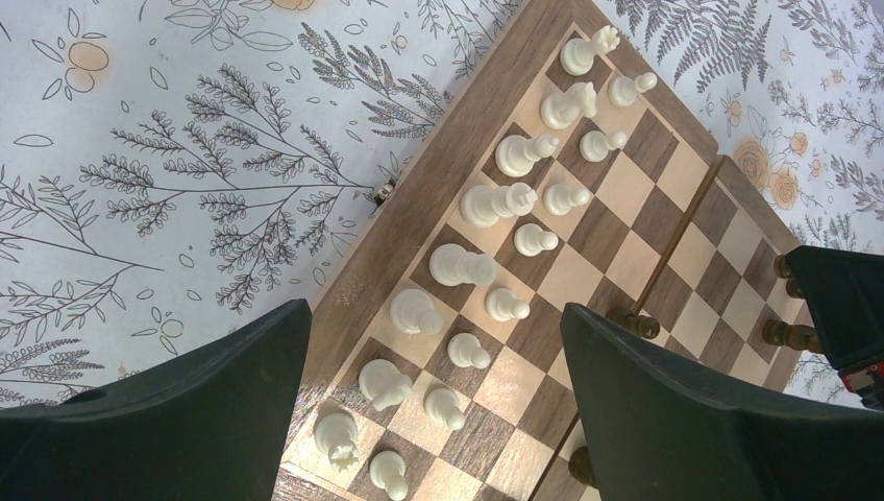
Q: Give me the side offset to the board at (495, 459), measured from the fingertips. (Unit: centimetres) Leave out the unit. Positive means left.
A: -2.8
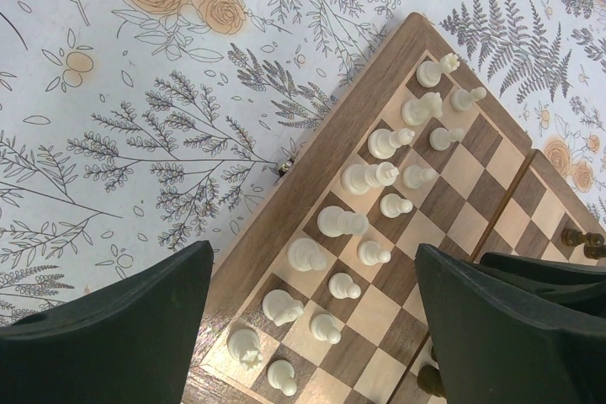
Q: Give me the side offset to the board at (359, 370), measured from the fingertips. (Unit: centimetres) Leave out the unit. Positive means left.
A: -2.7
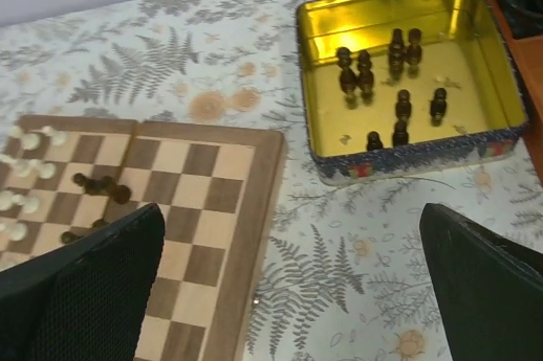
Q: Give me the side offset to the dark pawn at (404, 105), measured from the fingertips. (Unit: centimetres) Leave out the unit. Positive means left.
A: -9.8
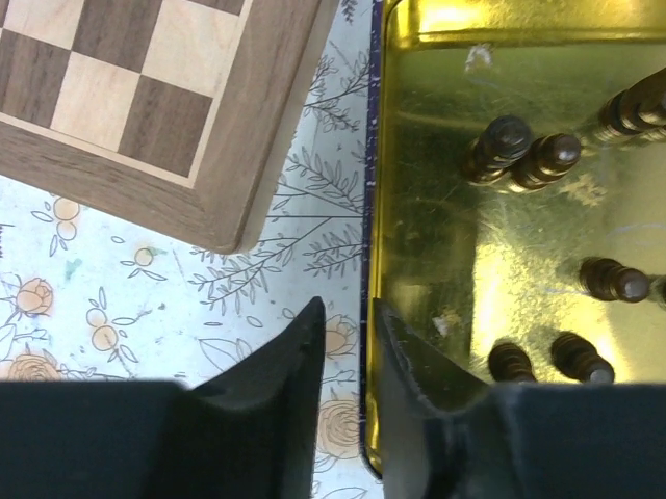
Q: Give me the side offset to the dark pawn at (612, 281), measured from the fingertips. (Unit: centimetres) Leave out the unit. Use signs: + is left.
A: -8.8
